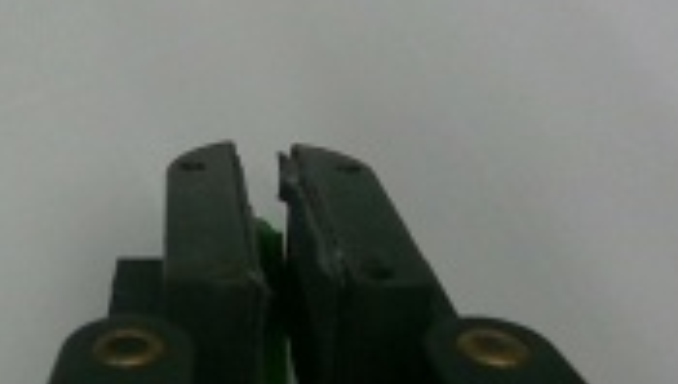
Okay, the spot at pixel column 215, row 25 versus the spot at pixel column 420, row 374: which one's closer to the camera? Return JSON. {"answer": "spot at pixel column 420, row 374"}
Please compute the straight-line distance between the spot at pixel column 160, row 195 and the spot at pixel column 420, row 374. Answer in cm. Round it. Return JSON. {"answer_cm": 6}
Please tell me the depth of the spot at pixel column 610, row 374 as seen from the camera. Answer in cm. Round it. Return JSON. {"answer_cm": 12}
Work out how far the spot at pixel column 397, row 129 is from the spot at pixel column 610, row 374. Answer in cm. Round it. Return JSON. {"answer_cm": 4}
